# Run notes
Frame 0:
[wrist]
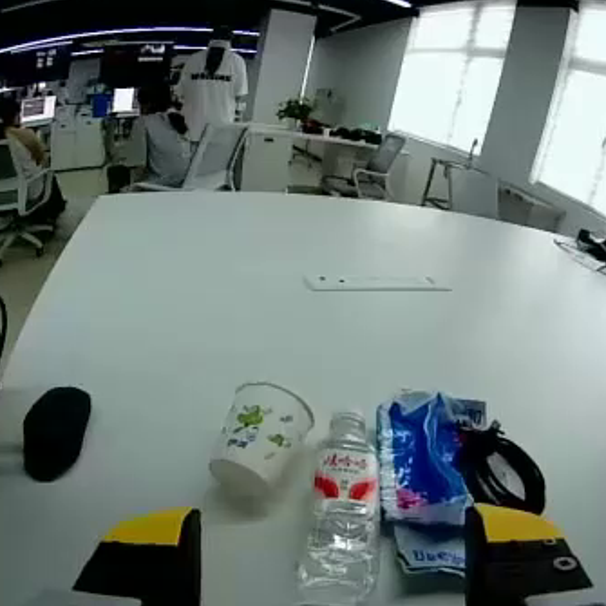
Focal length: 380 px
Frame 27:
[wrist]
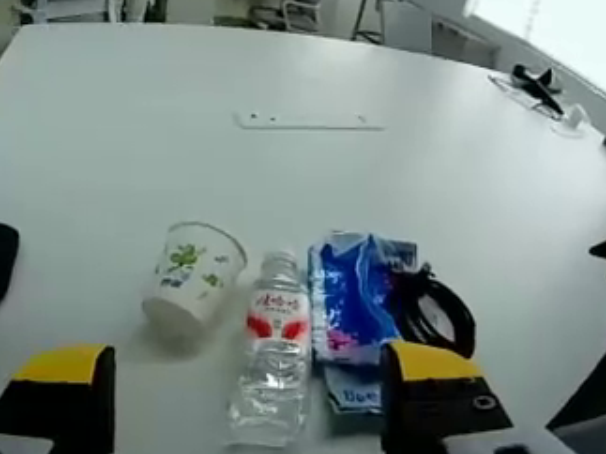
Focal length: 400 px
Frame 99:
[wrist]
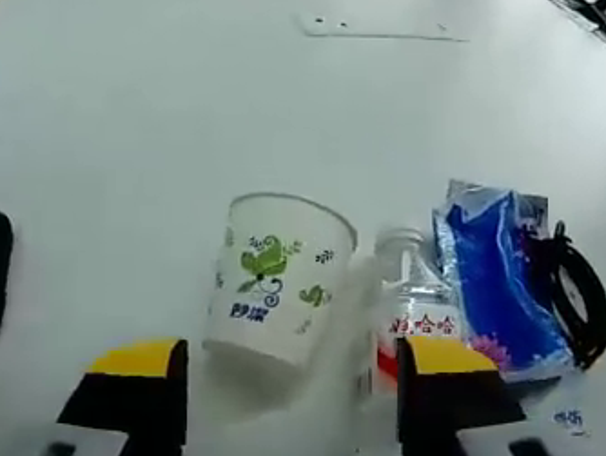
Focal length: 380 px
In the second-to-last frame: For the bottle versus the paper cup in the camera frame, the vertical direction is down.
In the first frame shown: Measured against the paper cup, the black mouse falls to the left in the image.
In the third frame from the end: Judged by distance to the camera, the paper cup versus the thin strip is closer.
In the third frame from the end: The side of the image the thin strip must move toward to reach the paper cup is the left.
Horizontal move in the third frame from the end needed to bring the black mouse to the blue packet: right.
